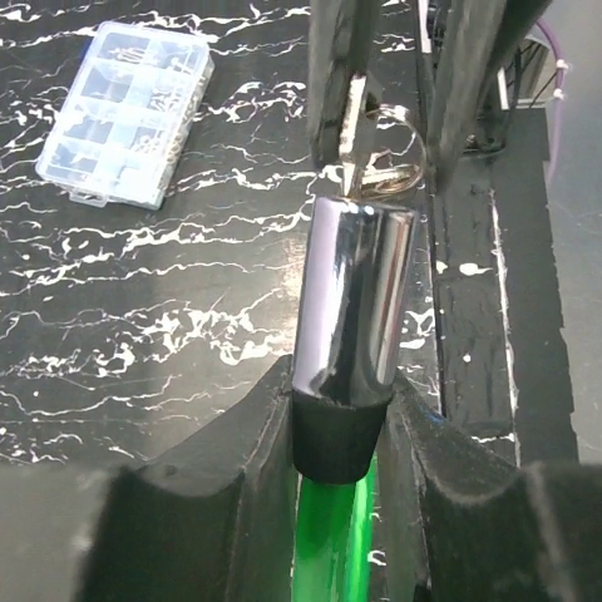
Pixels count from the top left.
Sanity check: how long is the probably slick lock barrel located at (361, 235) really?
I'd put the probably slick lock barrel located at (361, 235) at 5.6 cm.
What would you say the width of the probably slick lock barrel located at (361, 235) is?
Approximately 2.1 cm.
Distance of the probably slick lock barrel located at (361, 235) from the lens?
Estimated at 10.1 cm.
